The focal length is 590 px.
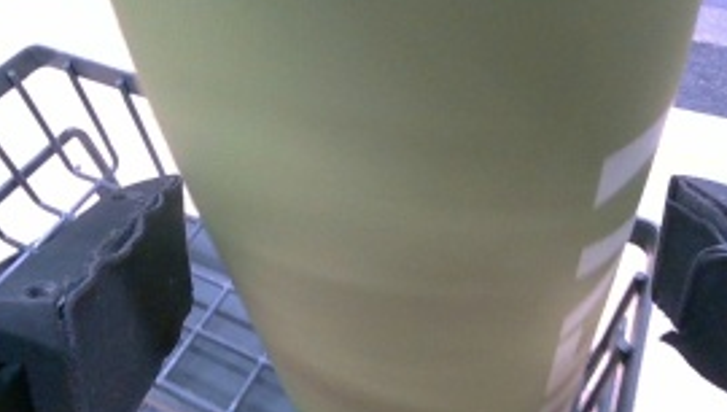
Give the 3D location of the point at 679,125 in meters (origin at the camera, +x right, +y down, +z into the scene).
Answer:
(0.168, -0.043, 0.305)

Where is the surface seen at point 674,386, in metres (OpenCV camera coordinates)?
(0.119, 0.069, 0.226)

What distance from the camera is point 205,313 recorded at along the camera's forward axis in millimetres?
218

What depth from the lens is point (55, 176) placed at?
328 mm

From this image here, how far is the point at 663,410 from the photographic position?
221 millimetres

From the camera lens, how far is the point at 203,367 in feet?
0.678

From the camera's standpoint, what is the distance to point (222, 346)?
21.1cm

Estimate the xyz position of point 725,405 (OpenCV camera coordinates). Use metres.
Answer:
(0.135, 0.074, 0.220)

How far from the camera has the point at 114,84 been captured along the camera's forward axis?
20.9cm

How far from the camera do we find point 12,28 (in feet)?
1.422

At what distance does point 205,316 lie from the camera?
0.217 metres

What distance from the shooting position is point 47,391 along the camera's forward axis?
0.066 metres
